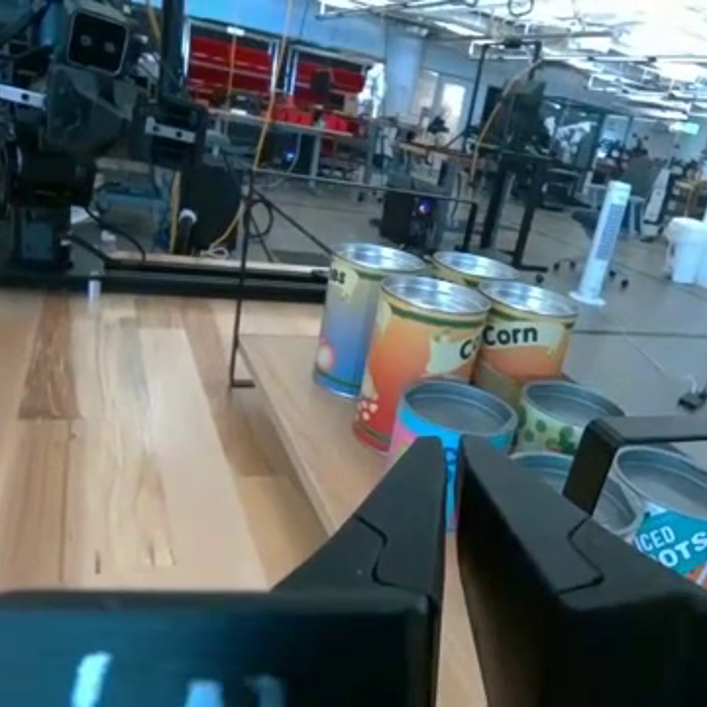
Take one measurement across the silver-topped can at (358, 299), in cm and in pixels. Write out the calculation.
Real span ≈ 11.4 cm
Endpoints: (315, 380), (387, 247)
Span in the image = sqrt((387 - 315)^2 + (380 - 247)^2) = 151 px
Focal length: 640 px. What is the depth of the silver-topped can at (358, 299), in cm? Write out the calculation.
Distance from the camera = focal length * real span / span in the image = 640 * 11.4 / 151 = 48.3 cm
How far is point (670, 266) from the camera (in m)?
4.604
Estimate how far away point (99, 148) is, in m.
0.502
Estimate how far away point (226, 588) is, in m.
0.336
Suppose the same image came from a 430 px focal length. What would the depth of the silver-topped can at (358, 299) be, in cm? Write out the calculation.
Distance from the camera = focal length * real span / span in the image = 430 * 11.4 / 151 = 32.5 cm
